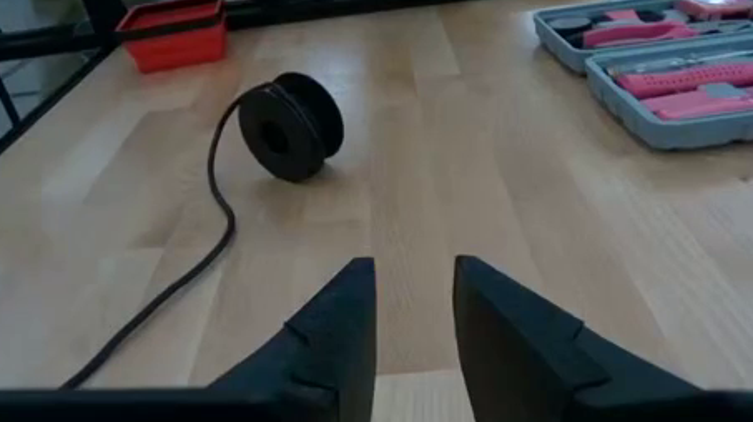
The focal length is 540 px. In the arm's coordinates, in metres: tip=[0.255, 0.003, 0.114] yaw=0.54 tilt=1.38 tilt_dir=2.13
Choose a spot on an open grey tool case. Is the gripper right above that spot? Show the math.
Open grey tool case: at (710, 52)
Spot straight below the gripper: below the picture
Error right in the picture: about 0.261 m
Error up in the picture: about 0.339 m
Picture right, in the arm's axes = (cos(yaw), sin(yaw)) = (cos(0.54), sin(0.54)) = (0.858, 0.514)
Picture up, in the arm's axes = (-sin(yaw), cos(yaw)) = (-0.514, 0.858)
Move = error right * picture right + error up * picture up = 0.261 * (0.858, 0.514) + 0.339 * (-0.514, 0.858) = (0.050, 0.425) m
Target = tip + move = (0.255, 0.003) + (0.050, 0.425) = (0.305, 0.428) m
Length of the move = sqrt(0.050^2 + 0.425^2) = 0.428 m
Lined up (within 0.02 m)? 0.428 >= 0.02, so no
